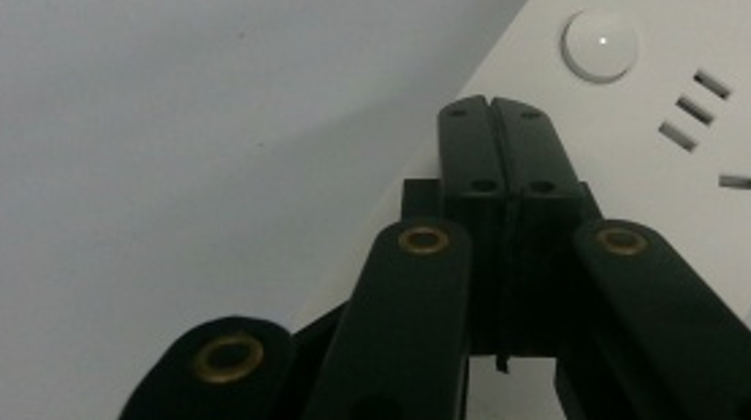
the round button at column 600, row 42_width:
1.5 centimeters
depth to the round button at column 600, row 42:
11.5 centimeters
